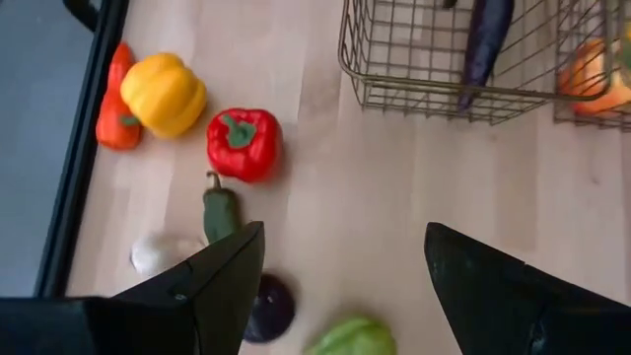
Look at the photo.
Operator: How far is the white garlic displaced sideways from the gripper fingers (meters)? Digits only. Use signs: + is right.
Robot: -0.172
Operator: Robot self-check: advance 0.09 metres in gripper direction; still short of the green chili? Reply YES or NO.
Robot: YES
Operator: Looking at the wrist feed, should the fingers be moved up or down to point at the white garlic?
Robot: down
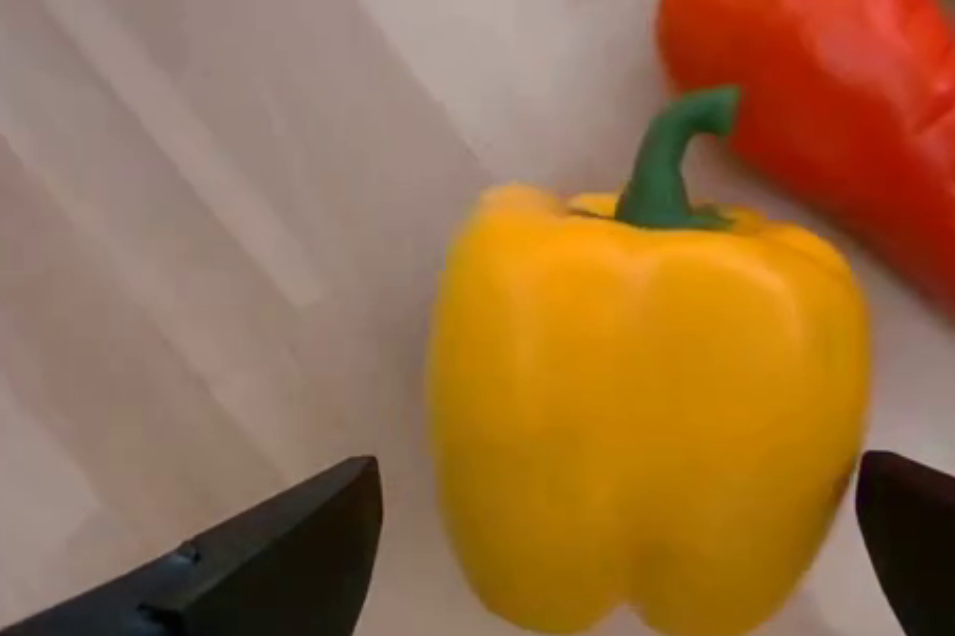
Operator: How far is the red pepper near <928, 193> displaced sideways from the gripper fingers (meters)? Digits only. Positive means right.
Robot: 0.056
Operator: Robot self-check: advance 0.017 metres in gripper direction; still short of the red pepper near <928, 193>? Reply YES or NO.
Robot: YES
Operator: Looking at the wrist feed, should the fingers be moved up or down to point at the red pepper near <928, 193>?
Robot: up
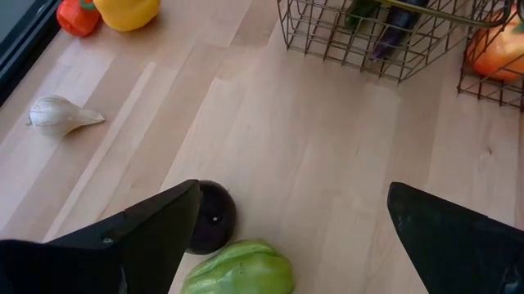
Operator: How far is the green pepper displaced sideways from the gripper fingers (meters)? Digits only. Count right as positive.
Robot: -0.032
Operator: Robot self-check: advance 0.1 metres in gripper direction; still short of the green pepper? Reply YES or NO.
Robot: NO
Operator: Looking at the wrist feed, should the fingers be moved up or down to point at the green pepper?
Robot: down
